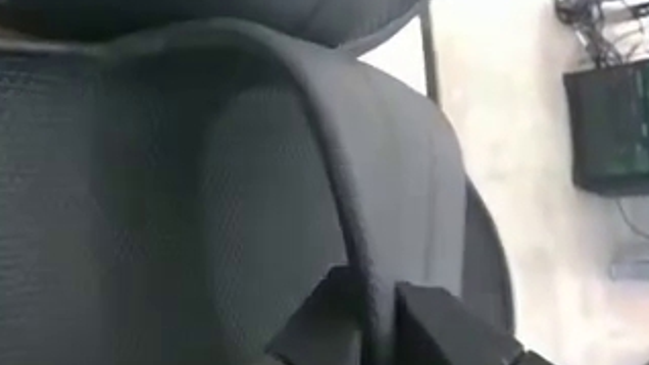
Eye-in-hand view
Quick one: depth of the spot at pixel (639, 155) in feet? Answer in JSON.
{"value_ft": 7.7}

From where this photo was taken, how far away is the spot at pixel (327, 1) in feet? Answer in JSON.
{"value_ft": 0.5}

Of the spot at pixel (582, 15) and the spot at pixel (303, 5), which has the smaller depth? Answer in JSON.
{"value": "spot at pixel (303, 5)"}

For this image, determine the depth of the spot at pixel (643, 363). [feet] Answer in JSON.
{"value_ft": 9.3}

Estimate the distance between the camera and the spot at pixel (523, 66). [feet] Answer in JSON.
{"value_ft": 7.3}

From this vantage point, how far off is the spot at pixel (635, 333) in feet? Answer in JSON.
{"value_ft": 9.1}

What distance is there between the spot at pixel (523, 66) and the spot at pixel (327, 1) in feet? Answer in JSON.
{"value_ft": 7.2}

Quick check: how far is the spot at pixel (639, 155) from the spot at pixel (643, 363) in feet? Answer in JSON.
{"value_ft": 3.4}

